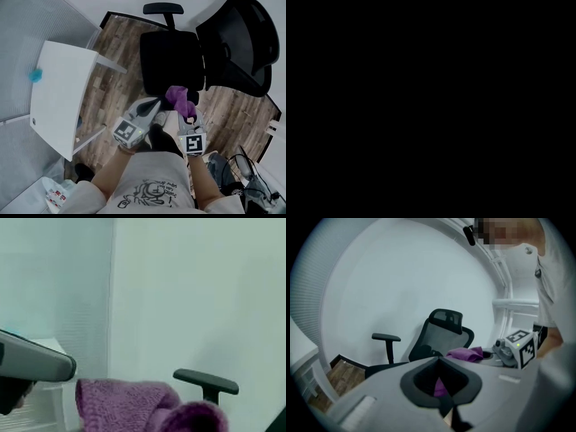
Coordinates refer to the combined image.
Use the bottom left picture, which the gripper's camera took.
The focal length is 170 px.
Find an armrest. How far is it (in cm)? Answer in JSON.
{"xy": [206, 383], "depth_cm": 57.1}
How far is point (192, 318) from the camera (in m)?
0.96
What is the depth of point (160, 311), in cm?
116.3
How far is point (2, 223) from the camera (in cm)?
76.9
